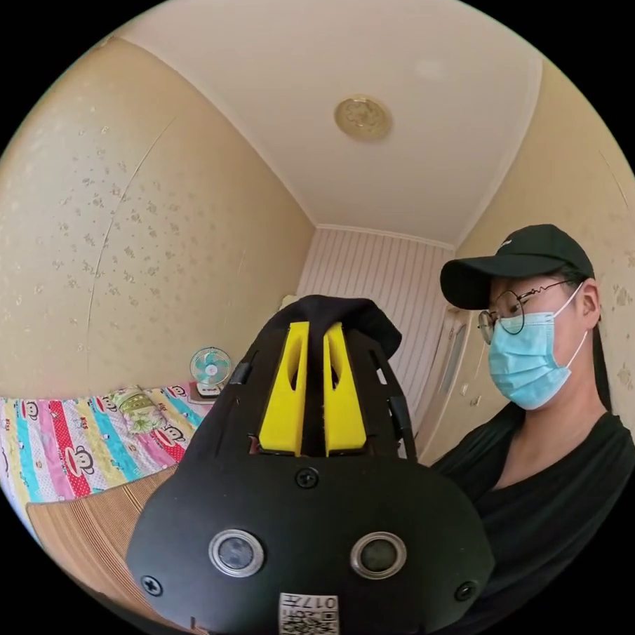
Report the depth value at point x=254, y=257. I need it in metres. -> 2.10 metres or so.
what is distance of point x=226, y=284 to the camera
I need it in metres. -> Estimated at 1.85 metres.
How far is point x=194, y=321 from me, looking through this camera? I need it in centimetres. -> I'd estimate 159 centimetres.
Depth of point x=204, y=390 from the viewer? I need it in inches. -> Roughly 62 inches.
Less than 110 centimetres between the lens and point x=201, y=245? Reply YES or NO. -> NO.
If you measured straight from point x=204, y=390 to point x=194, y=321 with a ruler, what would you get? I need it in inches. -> Just about 25 inches.
